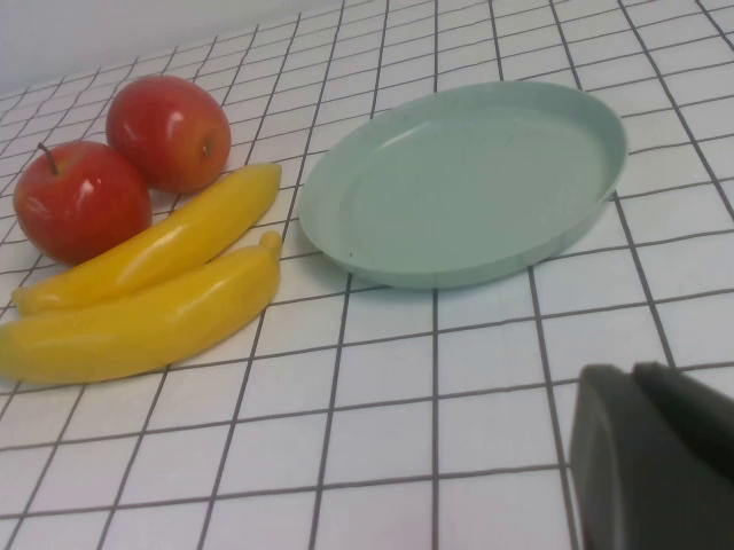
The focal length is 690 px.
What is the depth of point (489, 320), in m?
0.330
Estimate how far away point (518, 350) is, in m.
0.312
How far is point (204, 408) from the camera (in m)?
0.344
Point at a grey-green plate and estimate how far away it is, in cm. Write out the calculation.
Position in the image: (467, 183)
Edge pixels: (307, 236), (624, 136)
Apparent size = sqrt((624 - 307)^2 + (236 - 136)^2) = 332 px
Physical size ≈ 18.2 cm
Depth = focal length * physical size / apparent size = 690 * 18.2 / 332 = 37.8 cm
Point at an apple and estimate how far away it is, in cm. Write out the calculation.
Position in the image: (166, 125)
Edge pixels: (136, 166), (209, 95)
Apparent size = sqrt((209 - 136)^2 + (166 - 95)^2) = 102 px
Physical size ≈ 7.1 cm
Depth = focal length * physical size / apparent size = 690 * 7.1 / 102 = 48.0 cm
